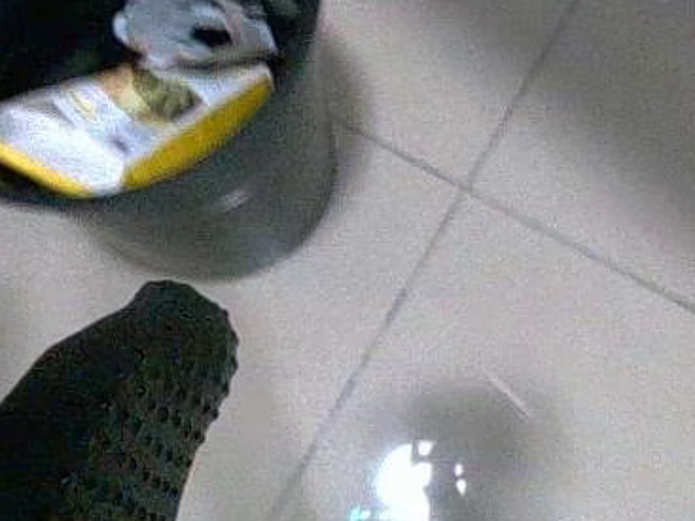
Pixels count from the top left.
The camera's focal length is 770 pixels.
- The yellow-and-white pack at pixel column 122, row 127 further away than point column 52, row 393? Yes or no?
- yes
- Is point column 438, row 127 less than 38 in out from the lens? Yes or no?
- yes
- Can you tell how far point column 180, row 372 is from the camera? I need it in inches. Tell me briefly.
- Point column 180, row 372 sits 3.5 in from the camera.
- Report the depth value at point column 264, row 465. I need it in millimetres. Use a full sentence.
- The distance between the lens and point column 264, row 465 is 611 mm.
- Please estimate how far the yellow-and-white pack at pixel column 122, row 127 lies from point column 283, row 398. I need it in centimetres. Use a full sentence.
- Going straight from the yellow-and-white pack at pixel column 122, row 127 to point column 283, row 398 covers 24.4 cm.
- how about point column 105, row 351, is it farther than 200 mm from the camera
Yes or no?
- no
